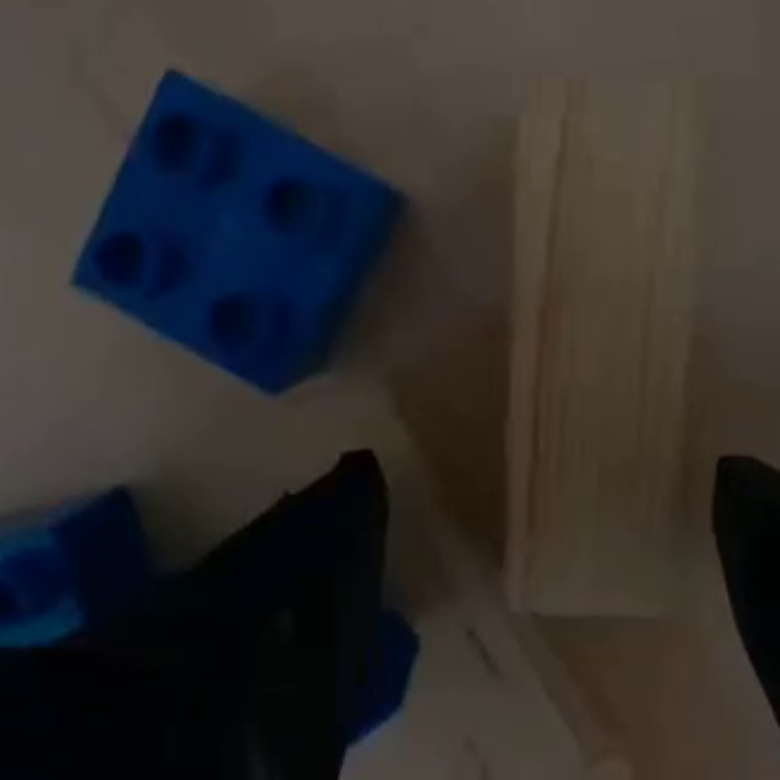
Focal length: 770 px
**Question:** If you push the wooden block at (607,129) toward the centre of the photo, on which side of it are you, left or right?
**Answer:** Right

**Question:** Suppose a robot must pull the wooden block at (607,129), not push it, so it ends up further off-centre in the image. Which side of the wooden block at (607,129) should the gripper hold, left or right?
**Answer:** Right

